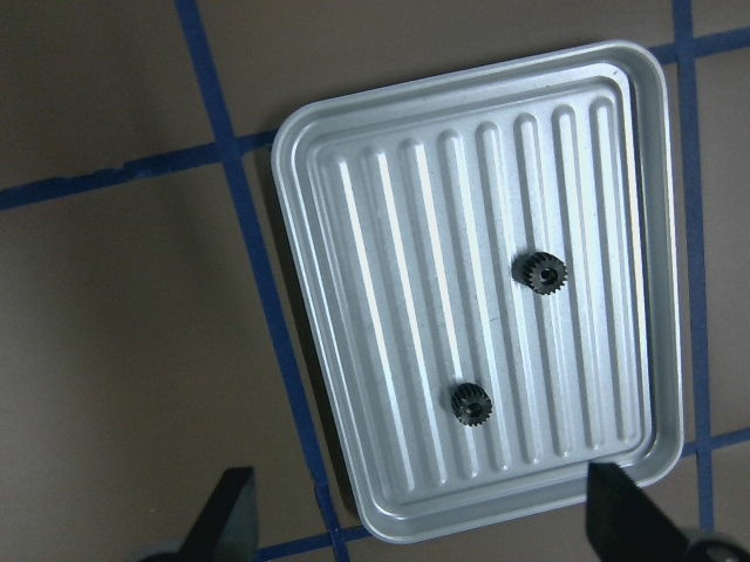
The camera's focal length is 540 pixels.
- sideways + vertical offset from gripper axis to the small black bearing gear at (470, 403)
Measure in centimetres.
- Right: 4.0 centimetres and down: 2.4 centimetres.
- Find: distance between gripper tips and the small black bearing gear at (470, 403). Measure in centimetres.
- 15.1 centimetres.
